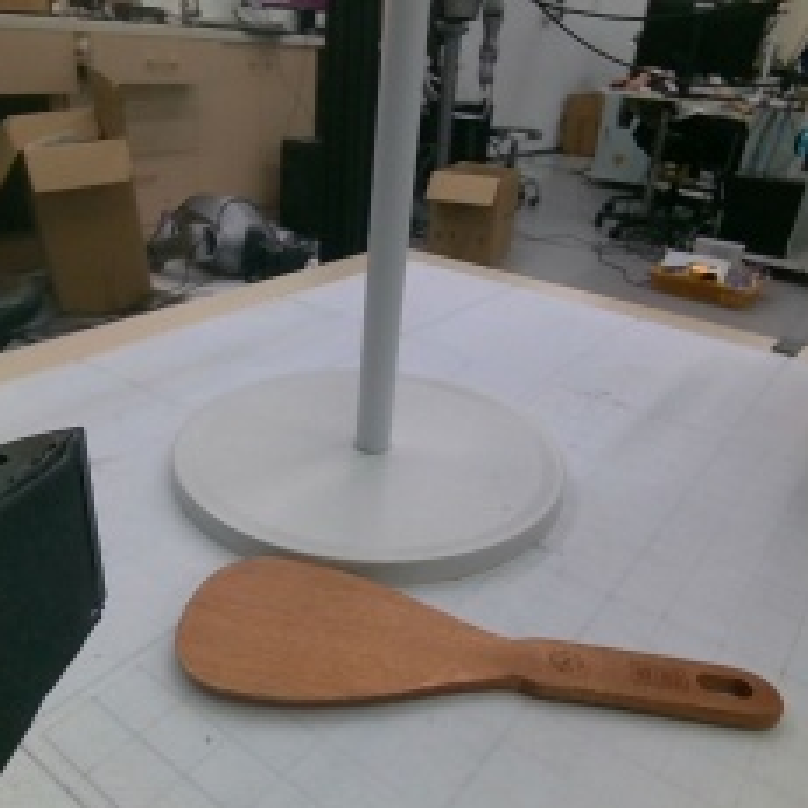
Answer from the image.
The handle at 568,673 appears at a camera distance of 0.27 m.
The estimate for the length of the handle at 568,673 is 0.09 m.
